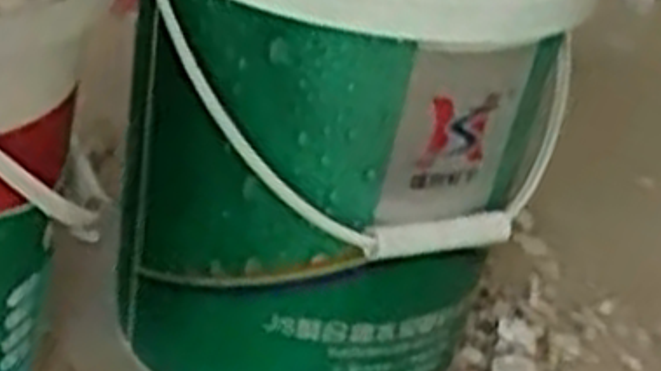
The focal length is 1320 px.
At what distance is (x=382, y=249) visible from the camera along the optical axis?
0.81m

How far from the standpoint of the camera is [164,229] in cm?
90.1

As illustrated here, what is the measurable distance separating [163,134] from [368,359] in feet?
0.66

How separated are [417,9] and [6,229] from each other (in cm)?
26.4

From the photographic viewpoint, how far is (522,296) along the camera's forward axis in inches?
42.18

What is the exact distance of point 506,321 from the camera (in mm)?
1020

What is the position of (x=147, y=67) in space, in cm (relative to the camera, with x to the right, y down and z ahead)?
(-12.1, -7.8, 86.4)

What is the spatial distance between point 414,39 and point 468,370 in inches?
13.50

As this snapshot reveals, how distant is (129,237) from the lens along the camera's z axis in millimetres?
936

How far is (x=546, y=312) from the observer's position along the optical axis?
1.10m

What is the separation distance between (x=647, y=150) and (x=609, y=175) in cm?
4.4

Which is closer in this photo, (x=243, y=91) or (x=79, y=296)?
(x=243, y=91)

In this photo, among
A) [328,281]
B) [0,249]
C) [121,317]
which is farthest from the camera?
[121,317]

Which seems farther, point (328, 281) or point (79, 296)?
point (79, 296)

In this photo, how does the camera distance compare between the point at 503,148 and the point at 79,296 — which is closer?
the point at 503,148

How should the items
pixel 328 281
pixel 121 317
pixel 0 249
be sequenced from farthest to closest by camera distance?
1. pixel 121 317
2. pixel 328 281
3. pixel 0 249

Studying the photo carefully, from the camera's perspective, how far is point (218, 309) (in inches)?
35.23

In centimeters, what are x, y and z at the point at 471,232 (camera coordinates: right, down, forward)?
(8.7, 2.9, 84.2)

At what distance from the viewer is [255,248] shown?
845 mm

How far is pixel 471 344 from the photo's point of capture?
1.01m

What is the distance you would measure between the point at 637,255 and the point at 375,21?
0.71 metres

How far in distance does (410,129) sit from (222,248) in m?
0.16

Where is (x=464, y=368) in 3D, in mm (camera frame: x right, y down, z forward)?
(97, 134, 990)
